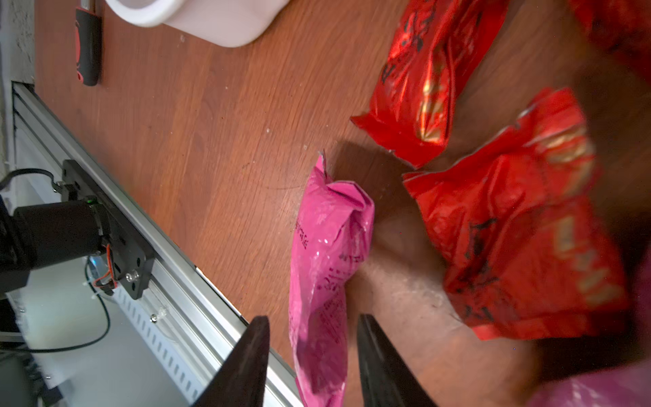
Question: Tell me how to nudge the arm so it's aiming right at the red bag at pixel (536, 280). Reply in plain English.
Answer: Aligning the claw with the red bag at pixel (536, 280) in the gripper frame takes 81 mm right and 26 mm up.

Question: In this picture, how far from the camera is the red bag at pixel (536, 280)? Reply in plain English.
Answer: In camera coordinates, the red bag at pixel (536, 280) has a depth of 83 mm.

